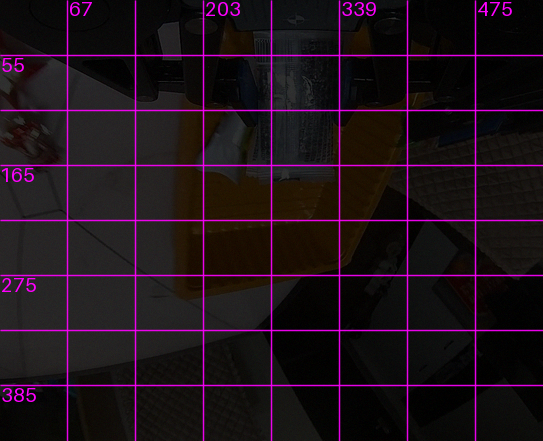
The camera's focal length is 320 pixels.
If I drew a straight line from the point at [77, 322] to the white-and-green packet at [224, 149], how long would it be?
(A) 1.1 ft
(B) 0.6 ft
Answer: A
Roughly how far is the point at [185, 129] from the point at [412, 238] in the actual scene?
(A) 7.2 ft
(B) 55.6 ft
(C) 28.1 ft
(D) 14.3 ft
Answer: A
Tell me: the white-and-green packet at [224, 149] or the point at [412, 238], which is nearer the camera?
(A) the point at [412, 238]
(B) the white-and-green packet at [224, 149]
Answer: B
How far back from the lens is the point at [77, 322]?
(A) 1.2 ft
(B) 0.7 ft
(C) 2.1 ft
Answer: A
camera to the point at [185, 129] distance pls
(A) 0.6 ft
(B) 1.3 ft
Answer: A
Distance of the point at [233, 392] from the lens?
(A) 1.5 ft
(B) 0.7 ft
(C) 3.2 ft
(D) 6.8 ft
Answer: C
